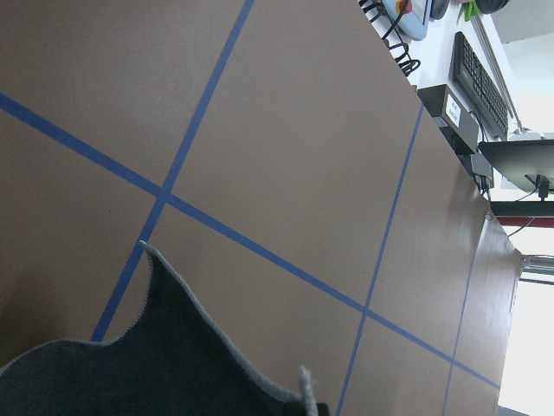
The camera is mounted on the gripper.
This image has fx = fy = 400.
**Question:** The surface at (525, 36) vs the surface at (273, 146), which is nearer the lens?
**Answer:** The surface at (273, 146)

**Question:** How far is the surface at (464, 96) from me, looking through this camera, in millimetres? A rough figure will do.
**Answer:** Around 1148 mm

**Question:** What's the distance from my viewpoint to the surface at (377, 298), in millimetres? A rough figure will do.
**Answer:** Around 659 mm

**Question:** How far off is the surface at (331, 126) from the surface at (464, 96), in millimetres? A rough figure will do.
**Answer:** Around 774 mm

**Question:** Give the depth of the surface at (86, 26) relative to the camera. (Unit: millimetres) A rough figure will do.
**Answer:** Around 325 mm

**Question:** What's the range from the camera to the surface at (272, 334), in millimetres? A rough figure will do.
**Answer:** Around 486 mm

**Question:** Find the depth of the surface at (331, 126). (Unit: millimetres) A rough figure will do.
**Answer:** Around 559 mm

